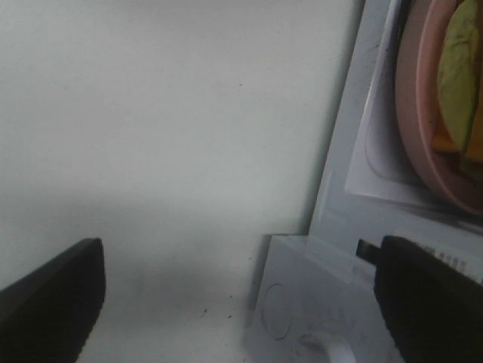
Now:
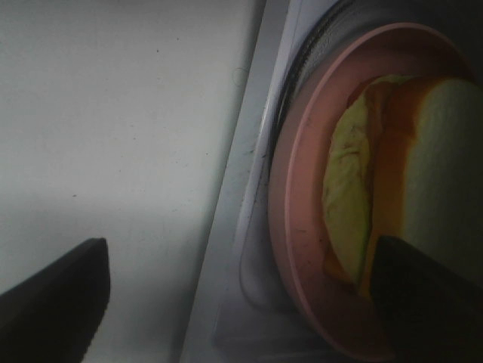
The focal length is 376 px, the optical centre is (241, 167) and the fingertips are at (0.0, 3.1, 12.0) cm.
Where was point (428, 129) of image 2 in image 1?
out of view
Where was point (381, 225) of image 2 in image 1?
out of view
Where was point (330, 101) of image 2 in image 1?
[442, 1]
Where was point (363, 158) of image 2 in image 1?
[472, 46]
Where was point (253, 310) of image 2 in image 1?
[372, 173]
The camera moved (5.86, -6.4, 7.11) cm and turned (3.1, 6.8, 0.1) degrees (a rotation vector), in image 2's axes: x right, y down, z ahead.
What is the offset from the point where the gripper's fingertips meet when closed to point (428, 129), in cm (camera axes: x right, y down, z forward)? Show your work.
In image 1: out of view, so can't triangulate
Depth by eye ~ 20.5 cm
Right of the camera = (x - centre x) * depth / focal length = (428 - 241) * 20.5 / 376 = 10.2 cm
Down from the camera = (y - centre y) * depth / focal length = (129 - 167) * 20.5 / 376 = -2.1 cm
From the fingertips = (right, down, depth) - fingertips = (10.2, -2.1, 20.5) - (0.0, 3.1, 12.0) = (10.2, -5.2, 8.5) cm
Between the fingers? no
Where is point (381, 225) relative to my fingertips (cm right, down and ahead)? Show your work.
In image 1: out of view, so can't triangulate
Depth by eye ~ 21.1 cm
Right of the camera = (x - centre x) * depth / focal length = (381 - 241) * 21.1 / 376 = 7.9 cm
Down from the camera = (y - centre y) * depth / focal length = (225 - 167) * 21.1 / 376 = 3.3 cm
From the fingertips = (right, down, depth) - fingertips = (7.9, 3.3, 21.1) - (0.0, 3.1, 12.0) = (7.9, 0.2, 9.1) cm
Between the fingers? no
